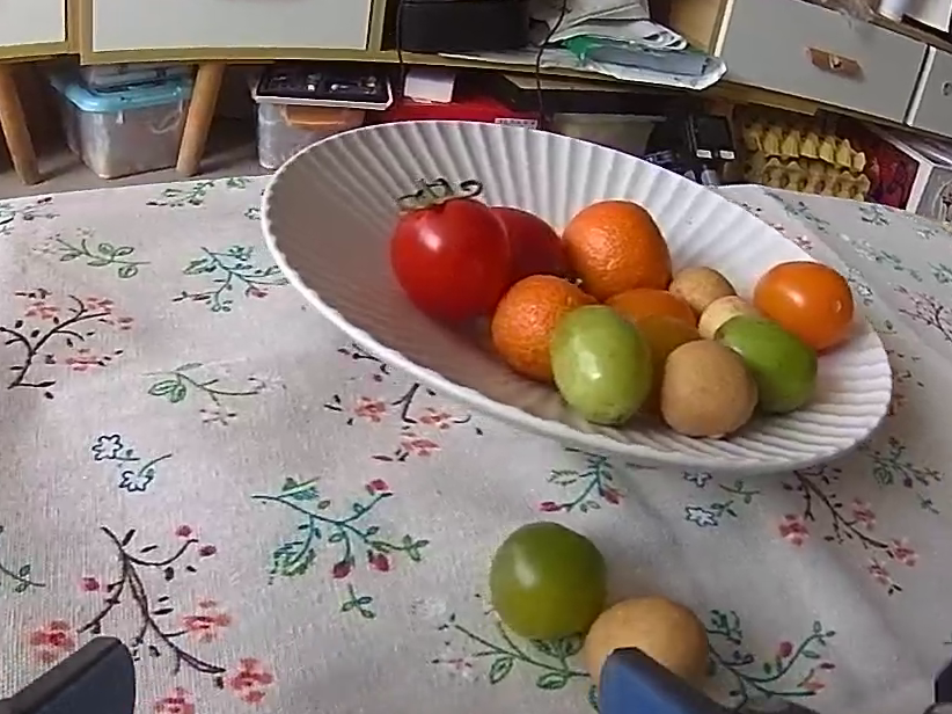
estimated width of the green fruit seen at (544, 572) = 27 mm
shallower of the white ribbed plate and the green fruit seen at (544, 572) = the green fruit
